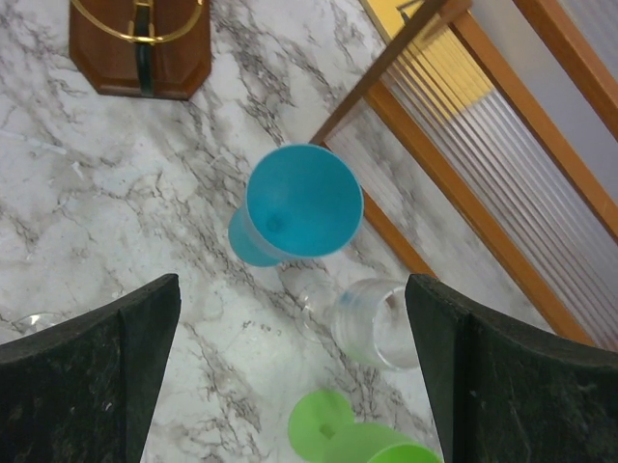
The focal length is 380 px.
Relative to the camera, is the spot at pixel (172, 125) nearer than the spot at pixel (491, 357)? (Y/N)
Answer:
N
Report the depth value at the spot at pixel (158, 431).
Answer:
The distance from the camera to the spot at pixel (158, 431) is 14.2 inches.
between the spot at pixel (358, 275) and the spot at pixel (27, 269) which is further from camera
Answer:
Of the pair the spot at pixel (358, 275) and the spot at pixel (27, 269), the one farther out is the spot at pixel (358, 275).
